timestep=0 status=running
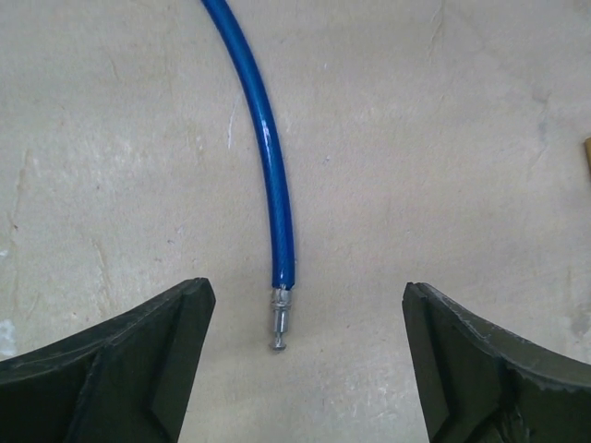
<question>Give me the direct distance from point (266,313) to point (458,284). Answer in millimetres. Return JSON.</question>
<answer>{"result_mm": 116}</answer>
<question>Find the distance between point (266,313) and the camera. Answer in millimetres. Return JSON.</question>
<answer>{"result_mm": 219}</answer>
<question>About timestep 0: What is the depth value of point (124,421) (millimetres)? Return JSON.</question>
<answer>{"result_mm": 90}</answer>
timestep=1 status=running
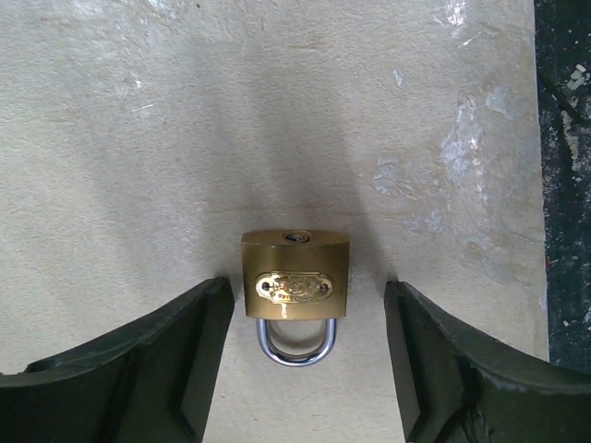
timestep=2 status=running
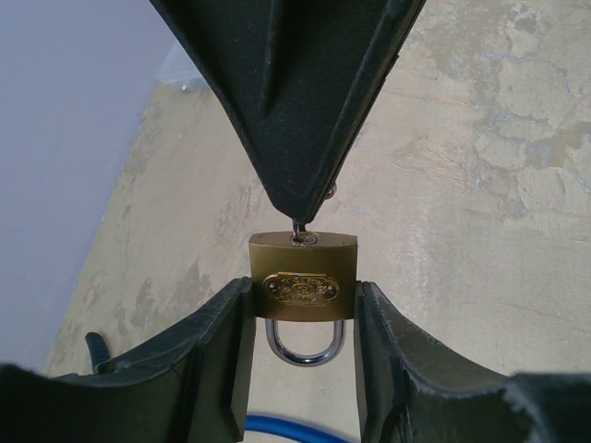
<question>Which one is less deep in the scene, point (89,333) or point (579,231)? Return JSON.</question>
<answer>{"result": "point (579,231)"}</answer>
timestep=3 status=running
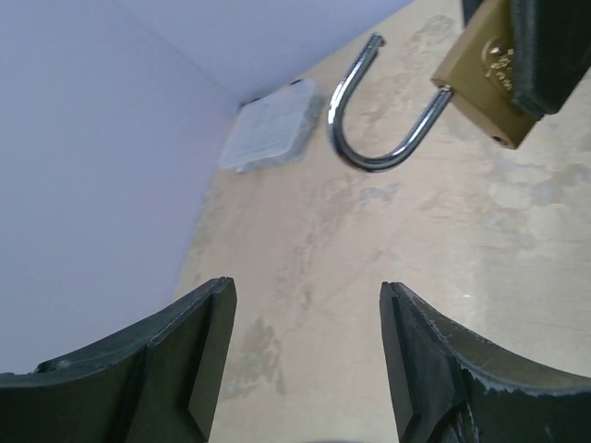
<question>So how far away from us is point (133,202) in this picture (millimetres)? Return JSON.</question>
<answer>{"result_mm": 729}</answer>
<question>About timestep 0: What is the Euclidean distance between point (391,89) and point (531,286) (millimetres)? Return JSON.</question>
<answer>{"result_mm": 153}</answer>
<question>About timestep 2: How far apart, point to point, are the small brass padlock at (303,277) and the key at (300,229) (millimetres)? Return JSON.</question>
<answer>{"result_mm": 17}</answer>
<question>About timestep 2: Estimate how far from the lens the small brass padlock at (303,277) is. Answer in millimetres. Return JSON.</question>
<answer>{"result_mm": 134}</answer>
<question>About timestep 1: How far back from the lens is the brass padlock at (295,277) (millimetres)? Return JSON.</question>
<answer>{"result_mm": 135}</answer>
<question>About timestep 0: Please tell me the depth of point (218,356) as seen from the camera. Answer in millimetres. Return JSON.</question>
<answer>{"result_mm": 213}</answer>
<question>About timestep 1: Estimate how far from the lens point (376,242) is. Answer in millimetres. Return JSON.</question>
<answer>{"result_mm": 143}</answer>
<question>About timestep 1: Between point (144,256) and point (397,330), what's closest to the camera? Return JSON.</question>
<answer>{"result": "point (397,330)"}</answer>
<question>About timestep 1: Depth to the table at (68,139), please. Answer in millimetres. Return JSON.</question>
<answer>{"result_mm": 133}</answer>
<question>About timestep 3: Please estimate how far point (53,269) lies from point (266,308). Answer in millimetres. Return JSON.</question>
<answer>{"result_mm": 343}</answer>
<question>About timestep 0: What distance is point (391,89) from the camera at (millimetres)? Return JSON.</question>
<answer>{"result_mm": 244}</answer>
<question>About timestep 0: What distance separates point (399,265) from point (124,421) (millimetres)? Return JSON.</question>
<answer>{"result_mm": 173}</answer>
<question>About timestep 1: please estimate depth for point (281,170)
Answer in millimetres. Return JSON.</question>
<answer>{"result_mm": 134}</answer>
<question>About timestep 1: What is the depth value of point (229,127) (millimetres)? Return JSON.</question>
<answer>{"result_mm": 129}</answer>
